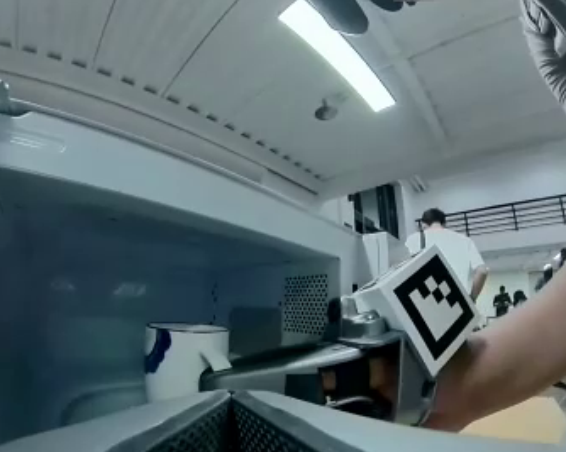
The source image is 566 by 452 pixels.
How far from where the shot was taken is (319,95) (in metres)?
2.505

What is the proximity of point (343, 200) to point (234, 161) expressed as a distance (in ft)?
8.115

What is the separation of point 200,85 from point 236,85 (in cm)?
33.6

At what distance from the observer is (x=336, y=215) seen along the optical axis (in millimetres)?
4654

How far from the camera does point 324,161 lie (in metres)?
3.718

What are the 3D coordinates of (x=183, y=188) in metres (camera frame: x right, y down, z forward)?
(-0.061, -0.025, 0.152)

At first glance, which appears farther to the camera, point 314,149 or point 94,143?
point 314,149

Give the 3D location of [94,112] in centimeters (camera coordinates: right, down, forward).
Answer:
(-171.2, -115.8, 197.2)

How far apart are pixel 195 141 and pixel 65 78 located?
4.685 ft

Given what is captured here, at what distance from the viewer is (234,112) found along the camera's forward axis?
2686mm

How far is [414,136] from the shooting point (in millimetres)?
3058

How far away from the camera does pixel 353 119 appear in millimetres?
2843

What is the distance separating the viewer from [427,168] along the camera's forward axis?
3.222 m

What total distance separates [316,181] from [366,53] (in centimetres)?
228.9

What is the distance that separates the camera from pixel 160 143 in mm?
2588

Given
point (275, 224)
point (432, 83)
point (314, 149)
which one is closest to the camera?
point (275, 224)

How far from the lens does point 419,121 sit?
2.775 metres

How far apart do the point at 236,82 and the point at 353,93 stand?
3.673 ft

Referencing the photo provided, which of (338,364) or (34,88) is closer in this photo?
(338,364)

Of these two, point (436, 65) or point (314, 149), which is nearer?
point (436, 65)

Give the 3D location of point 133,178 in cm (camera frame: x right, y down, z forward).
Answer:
(-8.2, -2.9, 12.8)

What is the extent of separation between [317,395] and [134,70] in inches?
107.89

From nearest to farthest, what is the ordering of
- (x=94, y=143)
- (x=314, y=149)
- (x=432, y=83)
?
(x=94, y=143) < (x=432, y=83) < (x=314, y=149)
